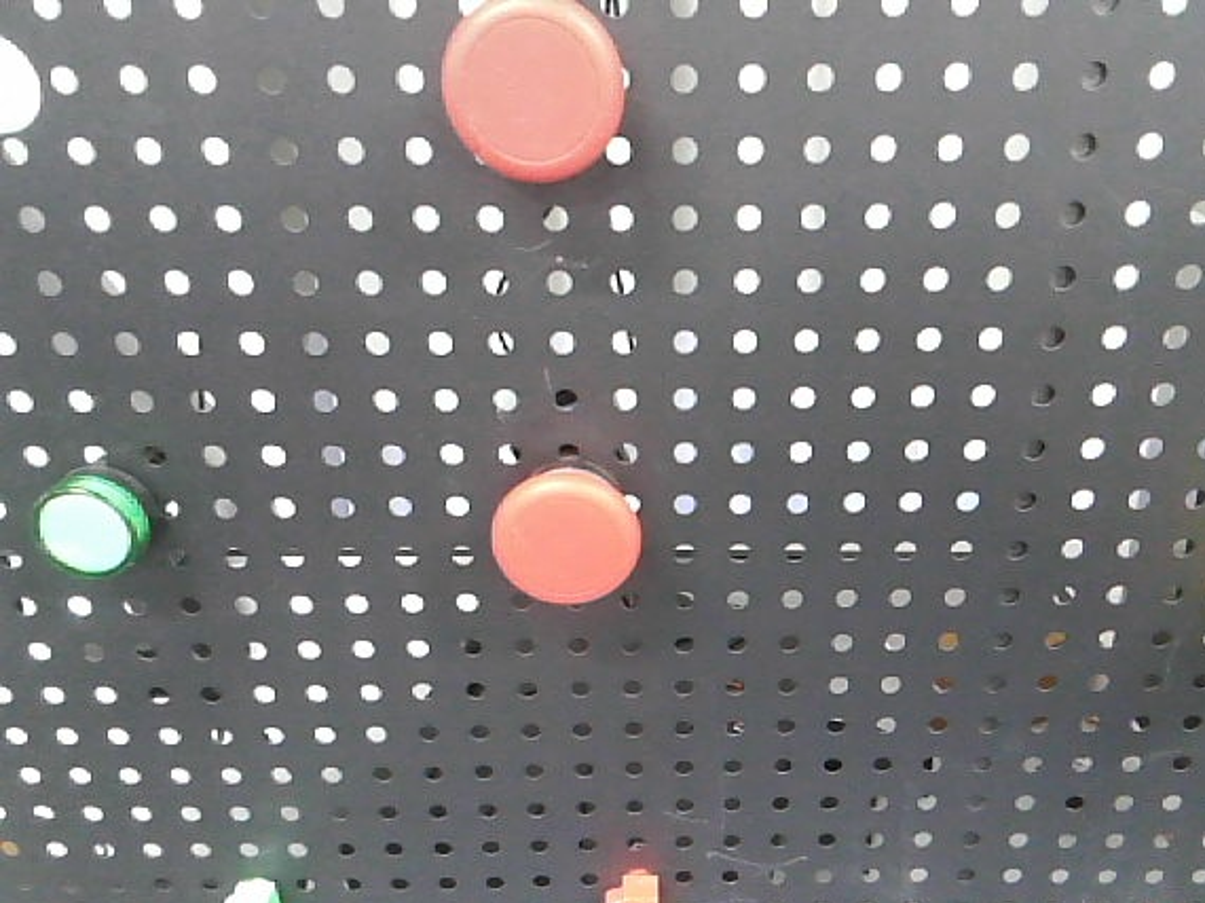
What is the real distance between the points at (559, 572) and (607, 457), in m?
0.034
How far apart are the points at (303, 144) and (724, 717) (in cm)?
19.8
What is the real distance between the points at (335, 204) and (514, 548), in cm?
9.5
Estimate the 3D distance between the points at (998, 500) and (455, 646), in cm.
16.2
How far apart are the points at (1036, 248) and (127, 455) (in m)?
0.245
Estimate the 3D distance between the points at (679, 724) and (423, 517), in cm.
10.2
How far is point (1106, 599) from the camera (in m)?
0.308
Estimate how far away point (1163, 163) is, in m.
0.252
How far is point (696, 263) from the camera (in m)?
0.260
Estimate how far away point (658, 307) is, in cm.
26.5
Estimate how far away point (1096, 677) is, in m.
0.320
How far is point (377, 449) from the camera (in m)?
0.279
